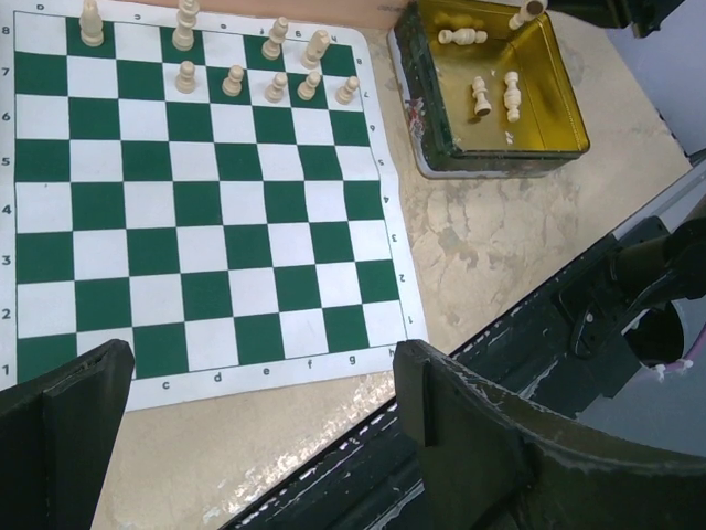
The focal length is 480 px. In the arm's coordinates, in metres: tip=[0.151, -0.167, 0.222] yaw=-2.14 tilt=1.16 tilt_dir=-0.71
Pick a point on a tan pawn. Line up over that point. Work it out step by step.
Tan pawn: pixel (236, 72)
Where the gripper would land: (191, 387)
Offset right in the picture: about 0.016 m
Offset up in the picture: about 0.251 m
Picture right, in the arm's axes = (cos(yaw), sin(yaw)) = (cos(-2.14), sin(-2.14)) = (-0.539, -0.842)
Picture up, in the arm's axes = (-sin(yaw), cos(yaw)) = (0.842, -0.539)
Move = offset right * picture right + offset up * picture up = 0.016 * (-0.539, -0.842) + 0.251 * (0.842, -0.539) = (0.203, -0.149) m
New position = tip + move = (0.151, -0.167) + (0.203, -0.149) = (0.354, -0.316) m
Distance to move = sqrt(0.203^2 + (-0.149)^2) = 0.252 m
Lined up already (within 0.02 m)? 0.252 >= 0.02, so no
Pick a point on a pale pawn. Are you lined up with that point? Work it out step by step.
Pale pawn: pixel (278, 30)
Where the gripper would land: (191, 387)
Offset right in the picture: about 0.051 m
Offset up in the picture: about 0.303 m
Picture right, in the arm's axes = (cos(yaw), sin(yaw)) = (cos(-2.14), sin(-2.14)) = (-0.539, -0.842)
Picture up, in the arm's axes = (-sin(yaw), cos(yaw)) = (0.842, -0.539)
Move = offset right * picture right + offset up * picture up = 0.051 * (-0.539, -0.842) + 0.303 * (0.842, -0.539) = (0.228, -0.206) m
New position = tip + move = (0.151, -0.167) + (0.228, -0.206) = (0.379, -0.373) m
Distance to move = sqrt(0.228^2 + (-0.206)^2) = 0.307 m
Lined up (within 0.02 m)? 0.307 >= 0.02, so no
